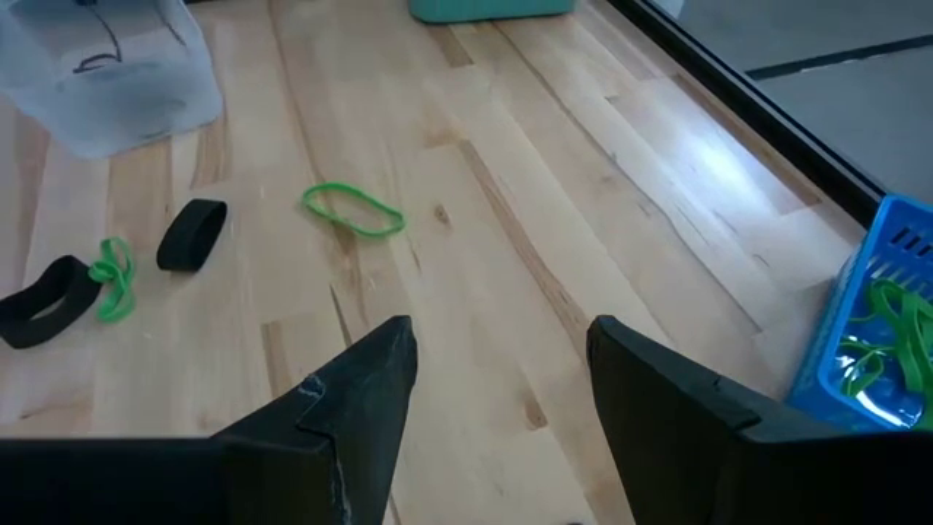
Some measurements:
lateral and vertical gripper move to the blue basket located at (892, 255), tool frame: 24.7 cm to the right / 4.3 cm down
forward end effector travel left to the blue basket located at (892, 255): 17.0 cm
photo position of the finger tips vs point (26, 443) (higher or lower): higher
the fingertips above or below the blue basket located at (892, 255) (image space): below
